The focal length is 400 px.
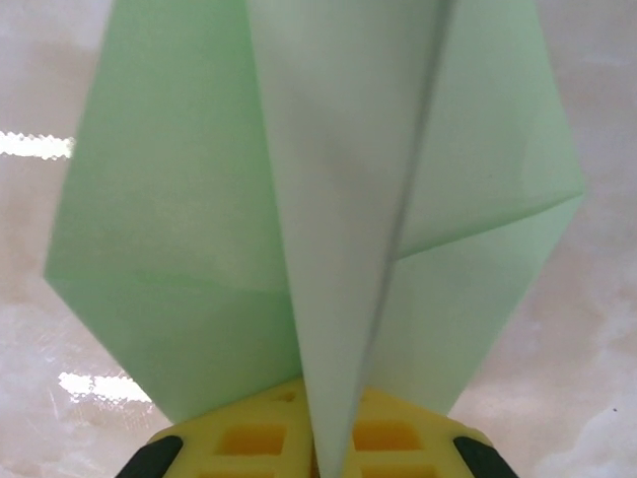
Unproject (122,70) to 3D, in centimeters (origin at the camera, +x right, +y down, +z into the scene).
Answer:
(-3.8, -3.3, 7.7)

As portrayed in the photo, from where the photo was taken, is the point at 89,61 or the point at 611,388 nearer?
the point at 89,61

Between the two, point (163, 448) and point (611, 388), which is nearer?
point (163, 448)

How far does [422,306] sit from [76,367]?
7.7 cm

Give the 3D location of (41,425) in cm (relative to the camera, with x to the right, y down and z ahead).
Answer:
(-6.4, 4.3, 9.1)

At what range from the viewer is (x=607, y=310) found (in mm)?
87

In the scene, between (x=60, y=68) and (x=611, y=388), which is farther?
(x=611, y=388)

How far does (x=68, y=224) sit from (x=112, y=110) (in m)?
0.025

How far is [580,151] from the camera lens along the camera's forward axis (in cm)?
7.5

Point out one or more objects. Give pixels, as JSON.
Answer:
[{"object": "pale green paper plane", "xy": [338, 199]}]

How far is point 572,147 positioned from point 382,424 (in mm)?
62

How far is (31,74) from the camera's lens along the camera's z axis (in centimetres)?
6.6

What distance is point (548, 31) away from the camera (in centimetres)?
6.8

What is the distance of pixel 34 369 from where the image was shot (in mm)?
86

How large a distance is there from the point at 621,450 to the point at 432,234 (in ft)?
0.259

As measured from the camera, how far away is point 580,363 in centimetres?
9.1

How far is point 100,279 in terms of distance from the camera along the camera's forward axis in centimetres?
8.4

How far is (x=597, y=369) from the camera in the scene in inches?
3.63
